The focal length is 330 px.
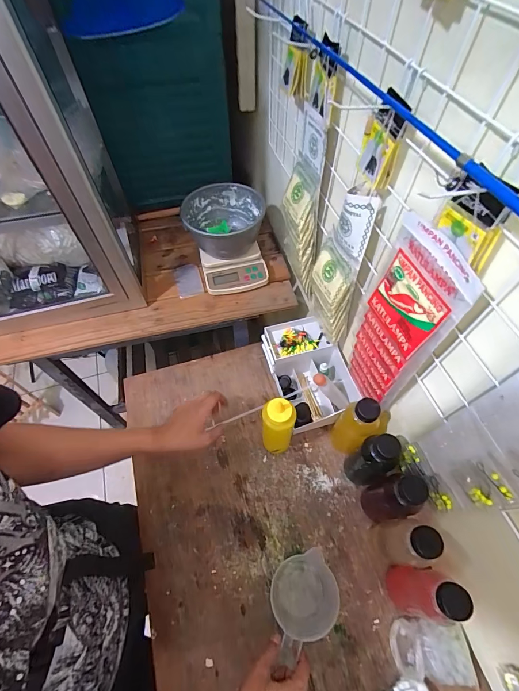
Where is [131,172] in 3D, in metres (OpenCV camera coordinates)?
(-0.377, -0.511, 0.958)

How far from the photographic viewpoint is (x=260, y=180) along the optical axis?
1.102 metres

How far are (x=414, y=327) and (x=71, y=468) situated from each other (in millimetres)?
518

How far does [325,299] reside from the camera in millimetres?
585

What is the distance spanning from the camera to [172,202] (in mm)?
1007

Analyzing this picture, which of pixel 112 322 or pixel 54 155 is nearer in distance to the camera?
pixel 54 155

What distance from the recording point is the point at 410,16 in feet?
1.081

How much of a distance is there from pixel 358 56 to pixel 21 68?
1.476 feet

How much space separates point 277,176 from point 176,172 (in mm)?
315

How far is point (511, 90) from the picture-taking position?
0.259 metres

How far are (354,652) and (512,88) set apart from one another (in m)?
0.759

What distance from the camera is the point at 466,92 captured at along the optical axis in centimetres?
30.5

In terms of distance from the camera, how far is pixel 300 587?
574mm

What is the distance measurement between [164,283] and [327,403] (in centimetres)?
50.6

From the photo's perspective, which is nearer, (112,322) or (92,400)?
(112,322)

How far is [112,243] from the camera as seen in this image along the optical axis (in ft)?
2.237

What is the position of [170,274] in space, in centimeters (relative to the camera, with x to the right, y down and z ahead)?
(-23.2, -18.6, 84.9)

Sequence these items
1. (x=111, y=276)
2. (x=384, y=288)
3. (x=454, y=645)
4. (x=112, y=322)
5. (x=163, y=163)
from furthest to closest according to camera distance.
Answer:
(x=163, y=163)
(x=112, y=322)
(x=111, y=276)
(x=454, y=645)
(x=384, y=288)

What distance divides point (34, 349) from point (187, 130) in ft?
2.200

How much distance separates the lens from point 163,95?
29.98 inches

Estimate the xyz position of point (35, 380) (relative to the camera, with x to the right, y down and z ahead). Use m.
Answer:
(-1.070, 0.167, 1.557)

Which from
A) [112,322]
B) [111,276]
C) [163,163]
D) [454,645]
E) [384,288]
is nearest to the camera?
[384,288]

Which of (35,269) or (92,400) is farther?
(92,400)
